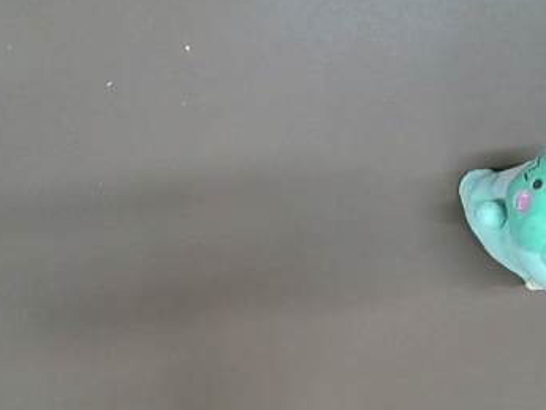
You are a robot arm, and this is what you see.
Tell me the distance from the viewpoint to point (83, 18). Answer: 58.0 cm
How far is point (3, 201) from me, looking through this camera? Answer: 62.2 cm
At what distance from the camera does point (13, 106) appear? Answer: 60.1 cm
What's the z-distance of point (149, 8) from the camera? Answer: 57.5 cm
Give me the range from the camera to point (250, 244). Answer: 61.8 cm
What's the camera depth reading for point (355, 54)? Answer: 57.4 cm
